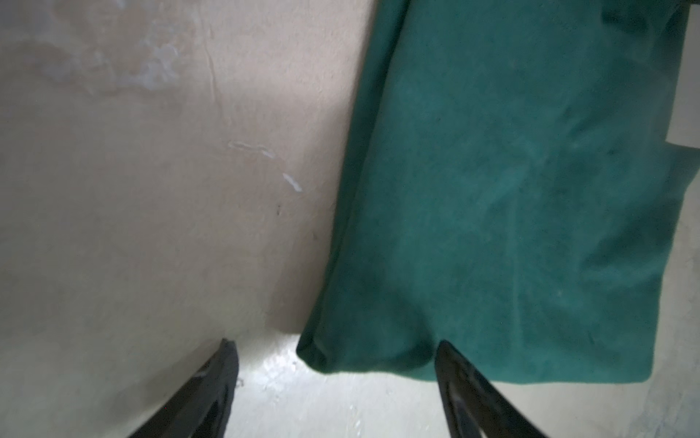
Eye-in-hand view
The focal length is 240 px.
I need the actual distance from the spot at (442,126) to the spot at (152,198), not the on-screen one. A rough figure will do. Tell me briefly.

Looks like 12 cm.

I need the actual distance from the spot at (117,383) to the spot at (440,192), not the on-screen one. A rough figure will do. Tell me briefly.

Looks like 14 cm.

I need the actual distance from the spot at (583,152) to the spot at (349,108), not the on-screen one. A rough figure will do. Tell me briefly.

Looks like 14 cm.

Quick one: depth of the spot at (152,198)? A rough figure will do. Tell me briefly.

Roughly 9 cm.

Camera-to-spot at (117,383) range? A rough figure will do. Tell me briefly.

Looks like 9 cm.

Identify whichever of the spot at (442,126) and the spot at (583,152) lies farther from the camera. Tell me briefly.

The spot at (583,152) is the farther one.

